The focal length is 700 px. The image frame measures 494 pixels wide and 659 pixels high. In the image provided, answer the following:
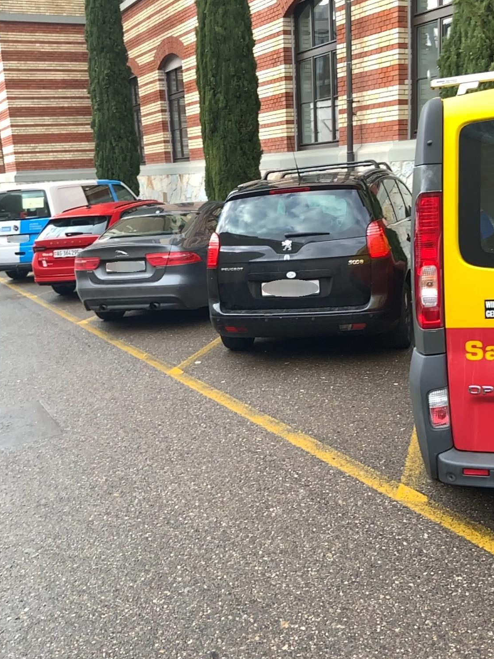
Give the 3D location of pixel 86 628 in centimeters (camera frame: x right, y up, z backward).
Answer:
(-60, -112, -262)

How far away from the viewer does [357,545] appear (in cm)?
303

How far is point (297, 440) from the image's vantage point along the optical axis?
431 cm

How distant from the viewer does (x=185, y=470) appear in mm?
4013

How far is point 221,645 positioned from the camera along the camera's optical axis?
2.47 m

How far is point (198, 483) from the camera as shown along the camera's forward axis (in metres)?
3.84

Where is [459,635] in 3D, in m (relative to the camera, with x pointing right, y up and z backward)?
(0.73, -1.05, -2.40)

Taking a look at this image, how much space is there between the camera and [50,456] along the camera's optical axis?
430 cm

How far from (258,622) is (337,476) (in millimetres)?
1300

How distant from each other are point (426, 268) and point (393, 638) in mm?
1449

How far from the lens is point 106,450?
14.3ft

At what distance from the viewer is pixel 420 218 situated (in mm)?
2925

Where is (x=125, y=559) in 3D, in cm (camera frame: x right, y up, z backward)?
(-54, -102, -311)

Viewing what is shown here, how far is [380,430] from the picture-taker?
14.3 feet
